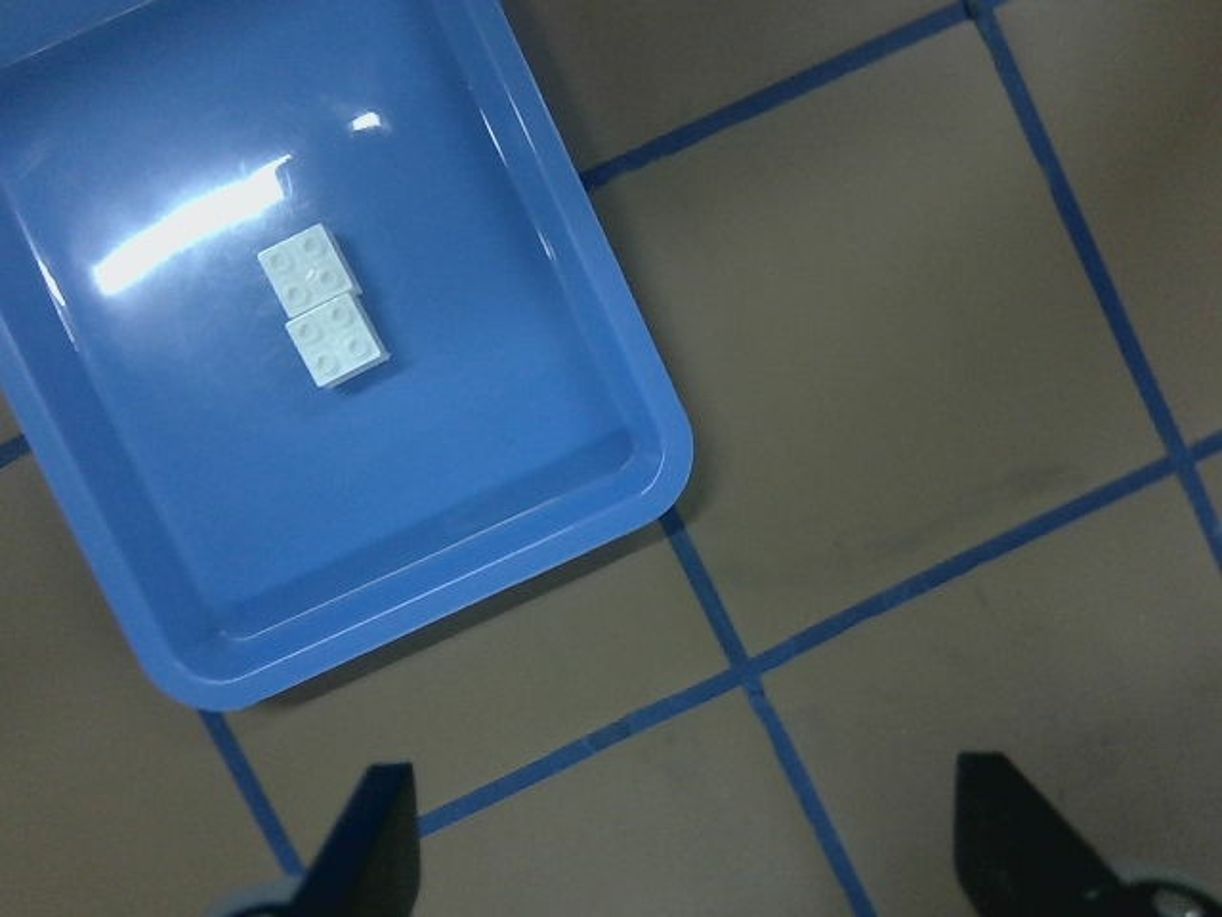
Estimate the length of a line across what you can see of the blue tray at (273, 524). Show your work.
Physical size ≈ 26.2 cm
Opposite edges: (17, 410), (567, 159)
Size in pixels = sqrt((567 - 17)^2 + (410 - 159)^2) = 605 px
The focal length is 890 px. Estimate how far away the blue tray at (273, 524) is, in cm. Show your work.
Depth = focal length * physical size / size in pixels = 890 * 26.2 / 605 = 38.5 cm
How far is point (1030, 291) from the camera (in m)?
0.425
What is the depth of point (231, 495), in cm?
41.6
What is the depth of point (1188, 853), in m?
0.442
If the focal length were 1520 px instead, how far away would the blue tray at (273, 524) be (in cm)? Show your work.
Depth = focal length * physical size / size in pixels = 1520 * 26.2 / 605 = 65.8 cm
